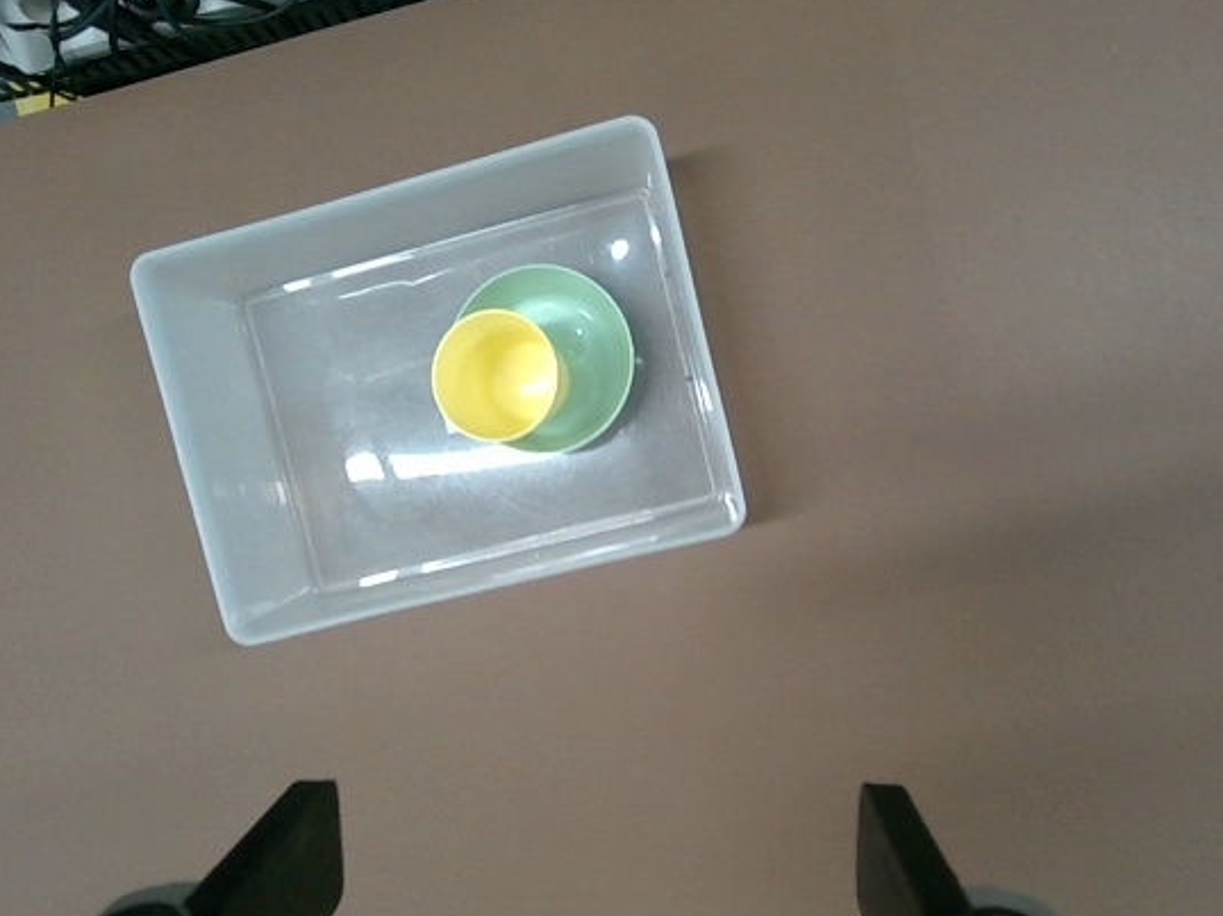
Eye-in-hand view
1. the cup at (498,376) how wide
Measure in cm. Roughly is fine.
About 8 cm, judging by the image.
